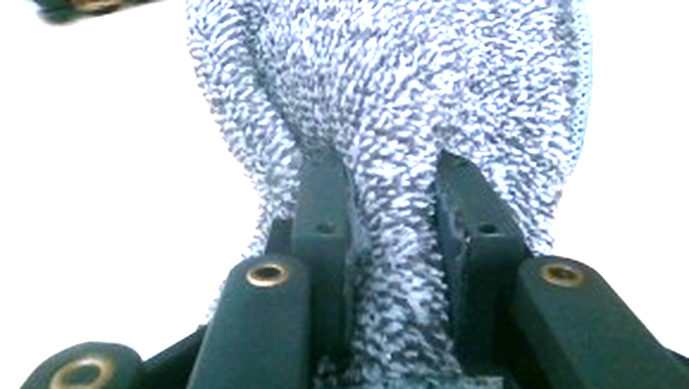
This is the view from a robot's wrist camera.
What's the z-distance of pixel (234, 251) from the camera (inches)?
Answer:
6.0
